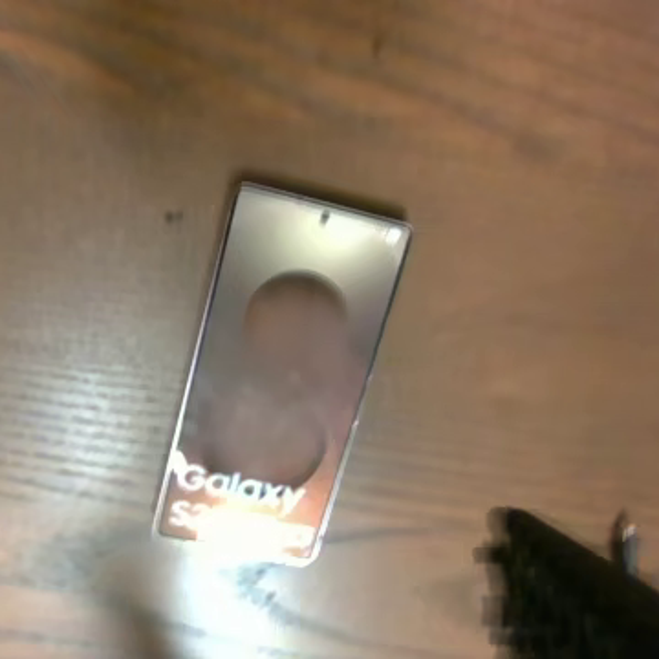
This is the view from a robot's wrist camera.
physical length of the phone at x=312, y=253:
16.7 cm
the phone at x=312, y=253 distance from viewpoint:
24.7 cm
the phone at x=312, y=253 grasp width:
7.9 cm
